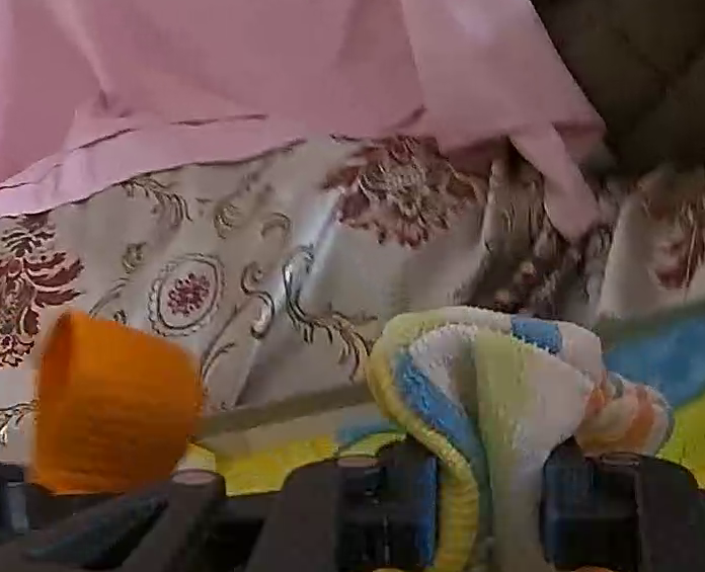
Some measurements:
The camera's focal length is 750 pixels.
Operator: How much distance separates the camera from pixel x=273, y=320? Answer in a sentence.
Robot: From the lens, pixel x=273, y=320 is about 519 mm away.
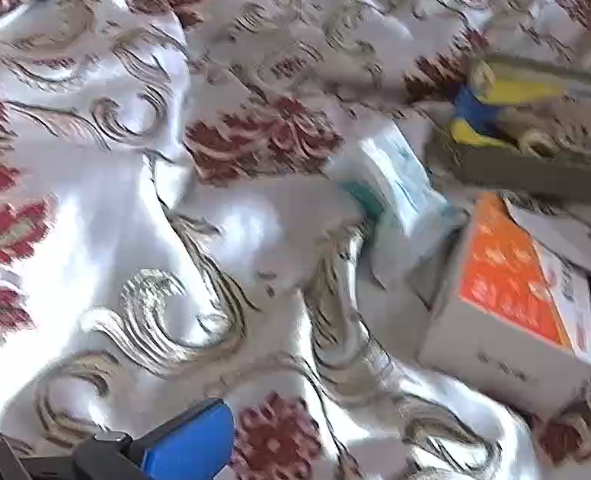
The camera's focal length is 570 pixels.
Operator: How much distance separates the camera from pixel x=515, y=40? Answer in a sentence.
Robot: From the lens, pixel x=515, y=40 is about 650 mm away.
